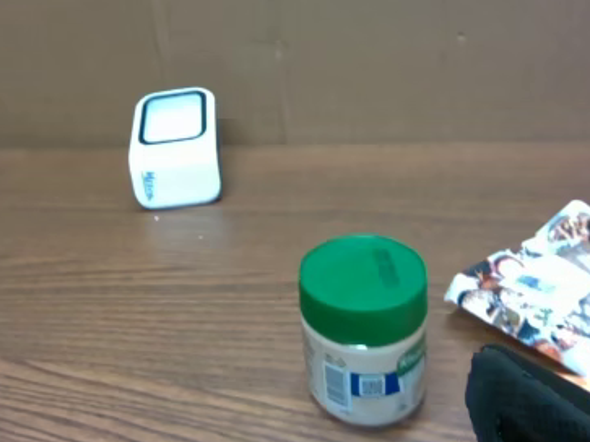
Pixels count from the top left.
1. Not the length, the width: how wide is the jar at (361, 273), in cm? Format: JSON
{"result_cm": 5.8}
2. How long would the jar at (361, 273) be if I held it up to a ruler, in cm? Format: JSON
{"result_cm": 10.0}
